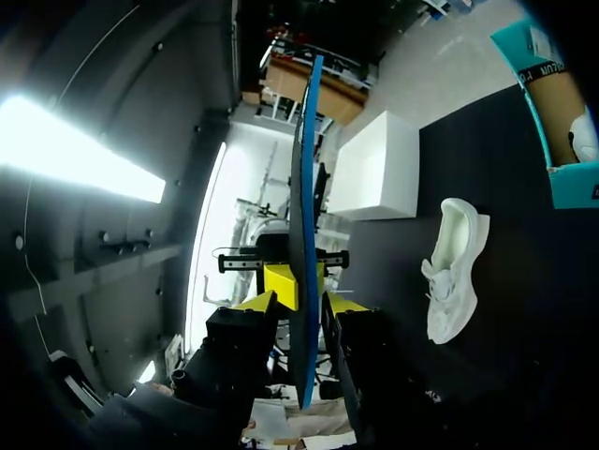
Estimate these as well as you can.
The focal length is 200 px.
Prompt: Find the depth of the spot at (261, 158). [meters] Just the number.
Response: 4.72

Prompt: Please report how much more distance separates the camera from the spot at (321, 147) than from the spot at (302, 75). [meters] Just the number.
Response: 2.18

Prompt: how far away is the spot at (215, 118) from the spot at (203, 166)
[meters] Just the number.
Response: 1.36

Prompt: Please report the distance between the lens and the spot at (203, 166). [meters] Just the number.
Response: 4.48

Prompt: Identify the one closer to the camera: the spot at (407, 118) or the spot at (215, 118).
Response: spot at (407, 118)

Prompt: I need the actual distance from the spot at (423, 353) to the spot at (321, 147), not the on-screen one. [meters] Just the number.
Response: 5.00

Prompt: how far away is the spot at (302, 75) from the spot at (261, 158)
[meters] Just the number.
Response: 2.47

